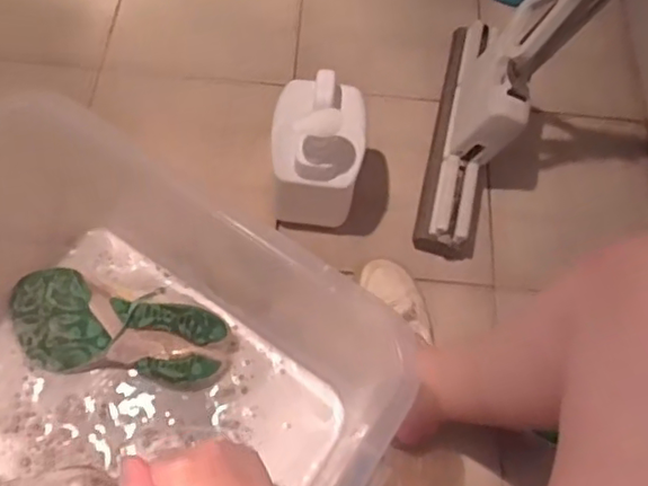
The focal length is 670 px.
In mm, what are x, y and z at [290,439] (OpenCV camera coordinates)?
(-38, 214, 750)

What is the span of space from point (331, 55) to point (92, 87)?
14.71 inches

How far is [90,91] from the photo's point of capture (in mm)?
995

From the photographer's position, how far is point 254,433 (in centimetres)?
75.4

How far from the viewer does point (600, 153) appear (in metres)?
0.95

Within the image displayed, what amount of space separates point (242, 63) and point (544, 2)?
48.0 centimetres

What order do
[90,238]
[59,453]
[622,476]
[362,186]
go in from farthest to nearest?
[362,186], [90,238], [59,453], [622,476]

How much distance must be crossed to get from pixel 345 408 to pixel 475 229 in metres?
0.33

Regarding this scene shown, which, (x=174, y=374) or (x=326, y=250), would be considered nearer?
(x=174, y=374)

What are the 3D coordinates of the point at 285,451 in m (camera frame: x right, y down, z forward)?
(-0.042, 0.225, 0.745)

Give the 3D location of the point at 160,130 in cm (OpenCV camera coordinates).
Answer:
(-24.4, -16.9, 98.5)

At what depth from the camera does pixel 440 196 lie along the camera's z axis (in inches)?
35.46

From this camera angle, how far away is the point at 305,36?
106.7 centimetres

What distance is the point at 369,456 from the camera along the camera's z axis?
1.729 ft

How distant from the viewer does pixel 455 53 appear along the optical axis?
3.378 feet

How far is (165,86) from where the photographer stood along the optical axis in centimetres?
101.4

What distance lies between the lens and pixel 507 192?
3.256ft

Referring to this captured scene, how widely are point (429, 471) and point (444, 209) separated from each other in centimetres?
32.4

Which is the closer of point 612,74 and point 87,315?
point 87,315

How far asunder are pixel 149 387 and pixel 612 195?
673 millimetres

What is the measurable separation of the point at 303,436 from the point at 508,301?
0.34 m

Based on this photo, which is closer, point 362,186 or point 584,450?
point 584,450

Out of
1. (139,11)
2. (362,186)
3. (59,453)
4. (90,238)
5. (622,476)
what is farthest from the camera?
(139,11)
